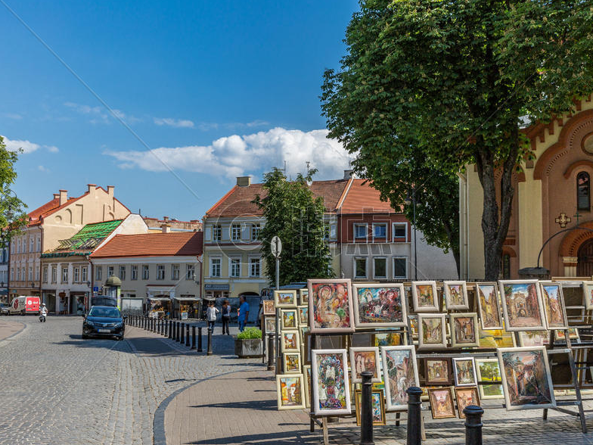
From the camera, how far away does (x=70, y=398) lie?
38.3ft

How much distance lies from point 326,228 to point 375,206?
12.8 m

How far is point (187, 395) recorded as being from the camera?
12.0m

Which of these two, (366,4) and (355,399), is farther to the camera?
(366,4)

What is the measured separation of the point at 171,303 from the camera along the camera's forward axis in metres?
56.0

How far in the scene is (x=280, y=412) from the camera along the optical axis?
10.2 metres

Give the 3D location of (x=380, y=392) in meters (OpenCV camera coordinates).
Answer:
(1.11, 2.26, 8.28)

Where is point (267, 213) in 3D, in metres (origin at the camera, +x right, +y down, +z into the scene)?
(-1.86, -0.60, 39.88)

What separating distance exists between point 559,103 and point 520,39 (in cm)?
245

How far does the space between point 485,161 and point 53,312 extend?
6464 cm

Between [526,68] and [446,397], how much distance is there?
13410 mm

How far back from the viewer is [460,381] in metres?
8.64

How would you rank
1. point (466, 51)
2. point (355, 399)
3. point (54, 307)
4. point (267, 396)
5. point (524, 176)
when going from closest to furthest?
point (355, 399), point (267, 396), point (466, 51), point (524, 176), point (54, 307)

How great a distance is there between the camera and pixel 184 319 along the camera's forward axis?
52584 millimetres

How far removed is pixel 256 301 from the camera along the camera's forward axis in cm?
4893

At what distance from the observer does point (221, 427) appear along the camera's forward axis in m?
9.00

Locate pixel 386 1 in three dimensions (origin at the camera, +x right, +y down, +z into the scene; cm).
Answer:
(317, -779, 2203)

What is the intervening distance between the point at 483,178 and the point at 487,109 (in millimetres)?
2943

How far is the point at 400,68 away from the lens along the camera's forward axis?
2022cm

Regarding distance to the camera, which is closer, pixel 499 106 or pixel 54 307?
pixel 499 106

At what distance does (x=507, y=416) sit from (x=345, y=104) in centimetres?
1364

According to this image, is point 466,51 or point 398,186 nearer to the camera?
point 466,51

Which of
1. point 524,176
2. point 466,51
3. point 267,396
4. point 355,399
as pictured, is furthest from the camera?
point 524,176
